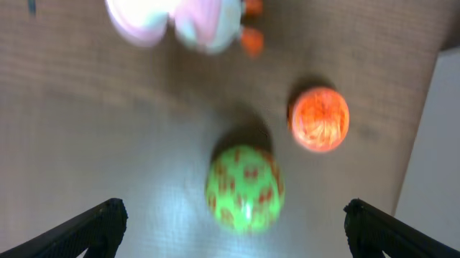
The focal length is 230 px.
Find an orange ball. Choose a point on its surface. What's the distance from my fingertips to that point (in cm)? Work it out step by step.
Where the fingertips would meet: at (229, 211), depth ≈ 9.5 cm
Orange ball: at (318, 112), depth ≈ 20.2 cm
Forward = object depth - fingertip depth = 20.2 - 9.5 = 10.7 cm
Right of the fingertips ≈ 7.6 cm
Down from the fingertips ≈ -4.9 cm
Straight-line distance = √(forward² + right² + down²) = √(10.7² + 7.6² + (-4.9)²) = 14.0 cm
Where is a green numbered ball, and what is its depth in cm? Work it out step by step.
Position in the image: (245, 185)
Opposite edges: (245, 145), (245, 232)
Apparent size = 232 - 145 = 87 px
True size ≈ 6.6 cm
Depth = focal length × true size / apparent size = 230 × 6.6 / 87 = 17.4 cm
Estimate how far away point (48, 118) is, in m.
0.208
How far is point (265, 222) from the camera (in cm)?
17.2
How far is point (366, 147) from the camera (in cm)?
23.7
